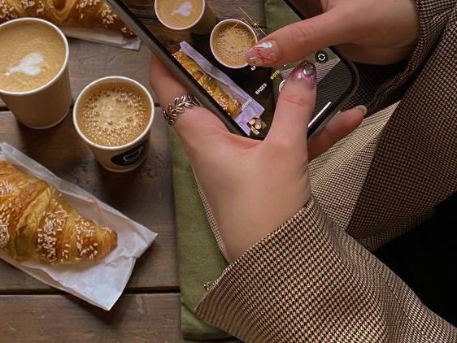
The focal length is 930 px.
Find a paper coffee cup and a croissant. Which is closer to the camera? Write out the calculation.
Paper coffee cup: pixel (40, 97), depth ~ 85.5 cm
Croissant: pixel (53, 3), depth ~ 96.3 cm
Compare the depths: 85.5 < 96.3
Closer to the camera: paper coffee cup
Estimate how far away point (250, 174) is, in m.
0.610
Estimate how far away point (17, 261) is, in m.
0.843
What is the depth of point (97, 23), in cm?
97.3
